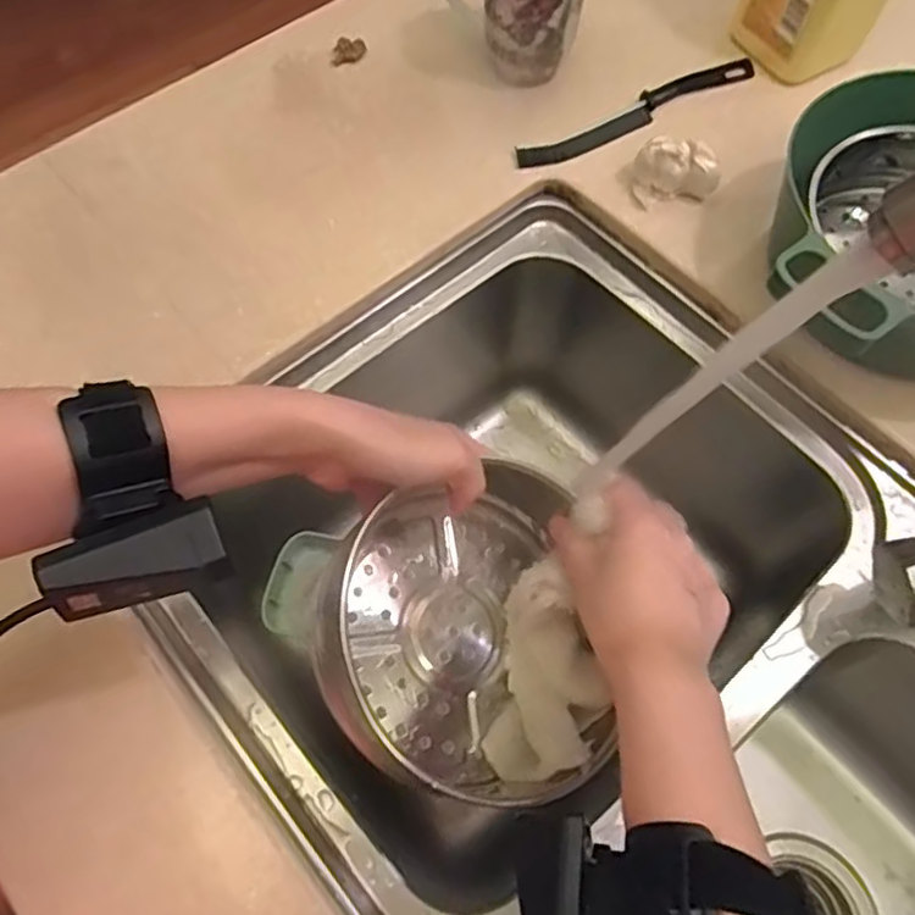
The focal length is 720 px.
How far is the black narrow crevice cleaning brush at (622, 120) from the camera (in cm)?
59.0
